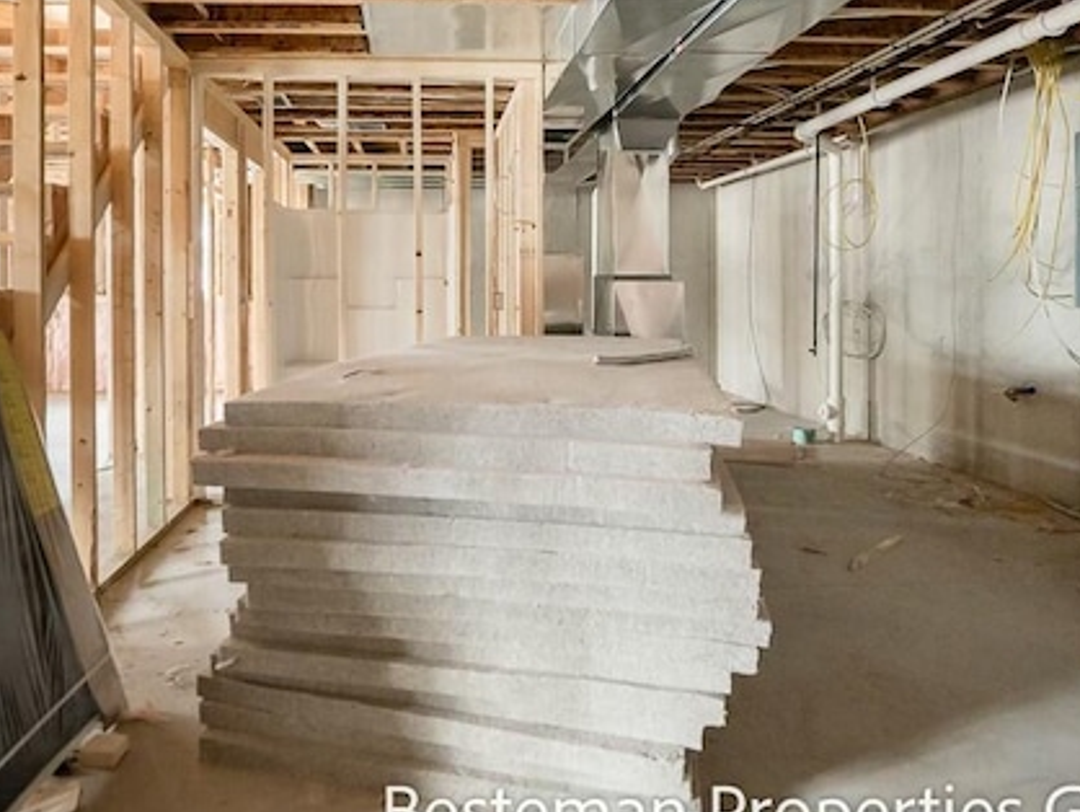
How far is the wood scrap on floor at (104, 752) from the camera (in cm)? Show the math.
Opposite edges: (75, 750), (128, 750)
Physical size: about 12.9 cm
Apparent size = 128 - 75 = 53 px
Focal length: about 830 px
Depth = focal length * physical size / apparent size = 830 * 12.9 / 53 = 202.0 cm
